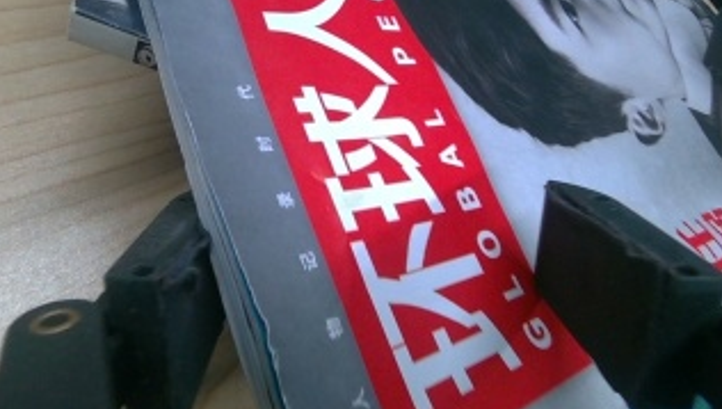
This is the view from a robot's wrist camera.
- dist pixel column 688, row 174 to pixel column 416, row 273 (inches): 5.1
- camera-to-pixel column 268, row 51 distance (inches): 3.3
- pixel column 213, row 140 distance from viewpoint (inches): 2.9
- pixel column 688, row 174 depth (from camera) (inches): 6.5
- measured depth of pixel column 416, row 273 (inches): 3.3
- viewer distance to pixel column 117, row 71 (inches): 5.6
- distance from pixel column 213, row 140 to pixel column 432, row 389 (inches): 2.0
